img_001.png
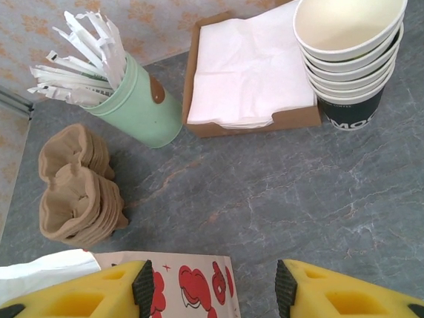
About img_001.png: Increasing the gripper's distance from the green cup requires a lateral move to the right.
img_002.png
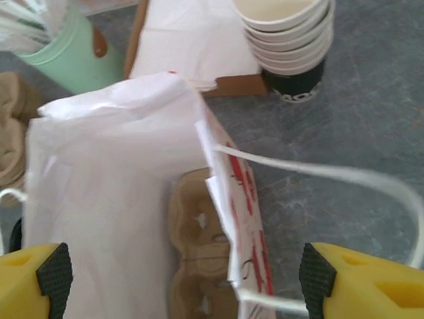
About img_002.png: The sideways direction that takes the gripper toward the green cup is left.
